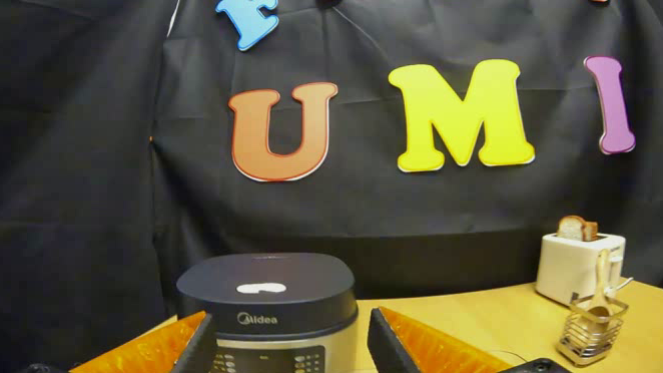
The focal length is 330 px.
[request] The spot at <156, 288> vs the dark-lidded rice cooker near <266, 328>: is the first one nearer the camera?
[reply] No.
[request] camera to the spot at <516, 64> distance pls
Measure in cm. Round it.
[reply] It's roughly 62cm from the lens.
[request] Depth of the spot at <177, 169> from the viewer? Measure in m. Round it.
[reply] The depth is 0.82m.
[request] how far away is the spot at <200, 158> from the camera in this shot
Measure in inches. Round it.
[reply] Its depth is about 32in.
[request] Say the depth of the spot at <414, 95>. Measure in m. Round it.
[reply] The camera is 0.70m from the spot at <414, 95>.
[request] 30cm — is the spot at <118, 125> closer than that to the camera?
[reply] No.
